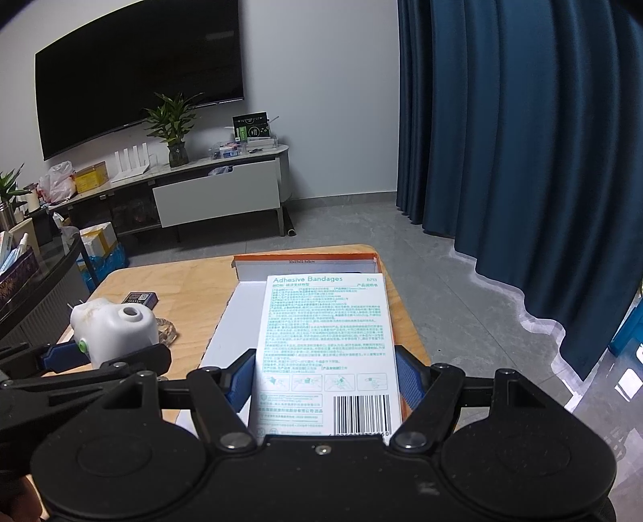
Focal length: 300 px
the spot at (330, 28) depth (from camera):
4.1 feet
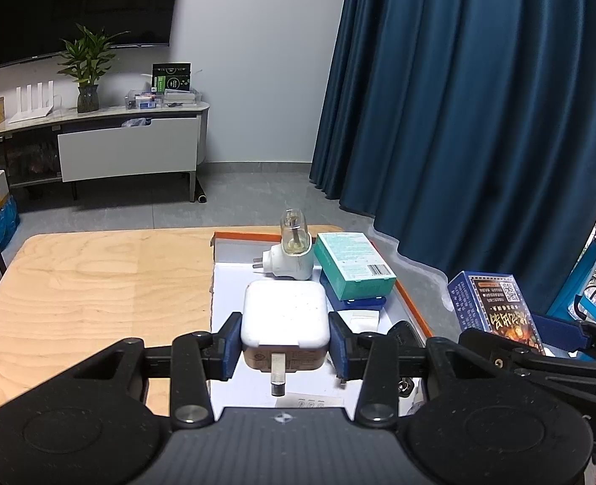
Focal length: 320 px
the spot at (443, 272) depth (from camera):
4.0 feet
